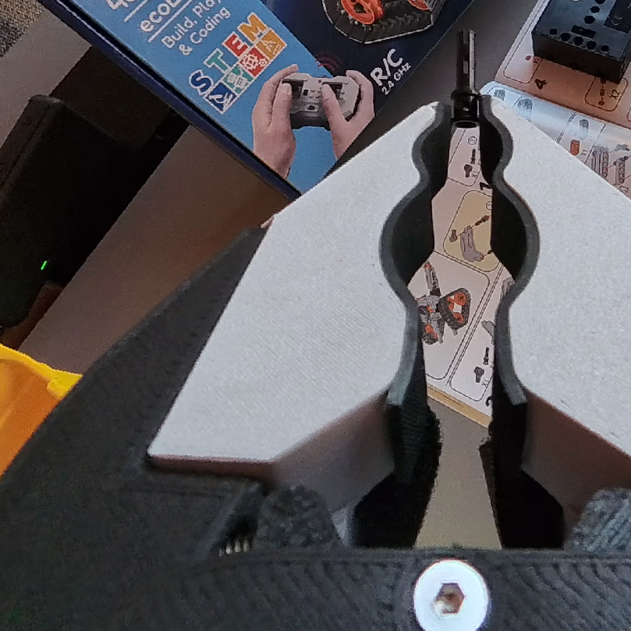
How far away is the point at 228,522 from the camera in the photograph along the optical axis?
2.73 inches

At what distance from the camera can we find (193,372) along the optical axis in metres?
0.08

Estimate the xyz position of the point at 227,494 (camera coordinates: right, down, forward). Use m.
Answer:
(-0.007, 0.016, 0.071)

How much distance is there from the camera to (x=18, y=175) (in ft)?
1.30

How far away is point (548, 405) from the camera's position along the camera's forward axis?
0.228 feet

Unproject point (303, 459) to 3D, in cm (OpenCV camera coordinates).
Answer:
(0.0, 1.4, 7.2)

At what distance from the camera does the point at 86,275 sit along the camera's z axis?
43.3cm

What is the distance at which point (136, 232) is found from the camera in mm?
427

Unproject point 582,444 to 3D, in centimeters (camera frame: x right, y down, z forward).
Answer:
(2.8, 1.4, 6.6)

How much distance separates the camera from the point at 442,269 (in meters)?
0.34

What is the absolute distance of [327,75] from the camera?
12.88 inches

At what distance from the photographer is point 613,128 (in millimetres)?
315
